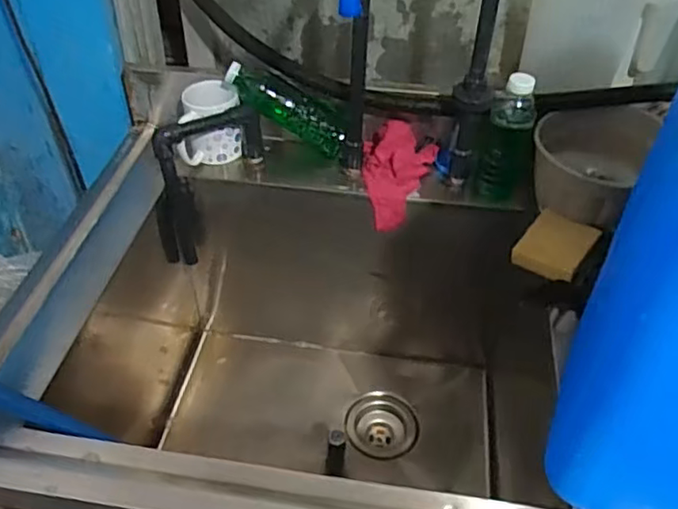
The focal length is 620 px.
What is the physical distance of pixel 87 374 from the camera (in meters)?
0.73

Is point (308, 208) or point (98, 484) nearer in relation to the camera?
point (98, 484)

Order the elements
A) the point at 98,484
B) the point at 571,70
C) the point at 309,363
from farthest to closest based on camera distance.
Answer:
the point at 309,363 → the point at 571,70 → the point at 98,484

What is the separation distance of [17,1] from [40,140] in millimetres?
214

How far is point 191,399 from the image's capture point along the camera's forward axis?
1031 millimetres

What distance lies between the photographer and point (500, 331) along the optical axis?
101.4 centimetres

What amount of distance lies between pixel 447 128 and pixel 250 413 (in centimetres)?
55.4

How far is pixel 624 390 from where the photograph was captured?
1.415ft

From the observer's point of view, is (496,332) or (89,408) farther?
(496,332)

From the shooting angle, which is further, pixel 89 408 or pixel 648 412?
pixel 89 408

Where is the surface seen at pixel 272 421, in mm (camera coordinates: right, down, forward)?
(-109, 271, 1013)

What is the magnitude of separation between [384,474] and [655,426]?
609 mm

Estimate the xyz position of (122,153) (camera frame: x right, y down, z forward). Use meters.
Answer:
(-0.328, -0.153, 0.941)

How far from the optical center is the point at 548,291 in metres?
0.75

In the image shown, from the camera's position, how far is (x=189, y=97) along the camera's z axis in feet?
2.93

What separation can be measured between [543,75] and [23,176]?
811 millimetres

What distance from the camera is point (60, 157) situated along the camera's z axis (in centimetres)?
107.7

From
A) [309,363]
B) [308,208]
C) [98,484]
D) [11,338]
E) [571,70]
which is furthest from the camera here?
[309,363]

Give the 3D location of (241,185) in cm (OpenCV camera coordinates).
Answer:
(-14.4, -10.2, 92.4)

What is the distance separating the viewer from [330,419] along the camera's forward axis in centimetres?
102.0

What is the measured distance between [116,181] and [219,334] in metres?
0.36

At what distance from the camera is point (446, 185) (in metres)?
0.91

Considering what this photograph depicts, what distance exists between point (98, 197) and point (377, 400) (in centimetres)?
53.6
